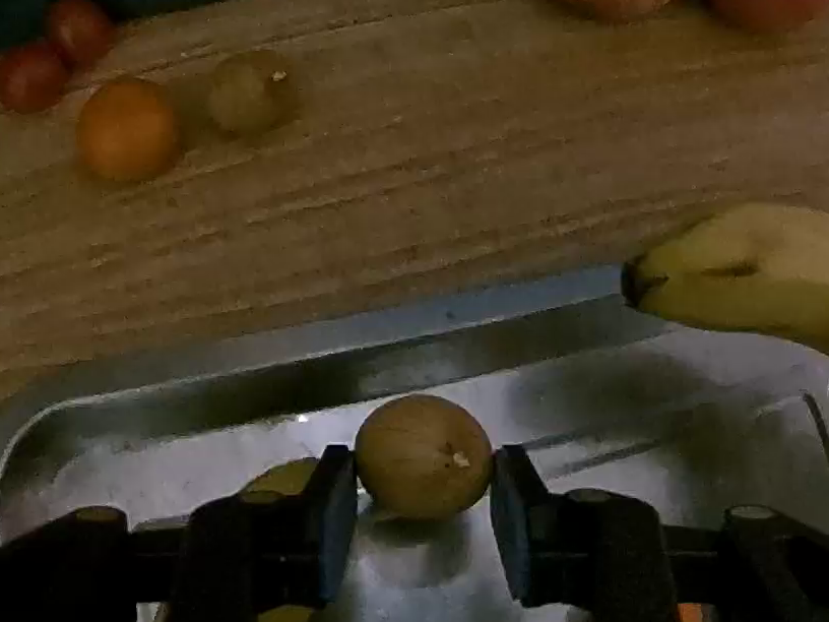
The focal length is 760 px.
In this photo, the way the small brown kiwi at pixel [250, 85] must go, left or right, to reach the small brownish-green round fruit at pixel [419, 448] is right.
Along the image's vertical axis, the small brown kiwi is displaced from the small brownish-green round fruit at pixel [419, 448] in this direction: up.
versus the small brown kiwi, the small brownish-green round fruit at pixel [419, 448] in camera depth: closer
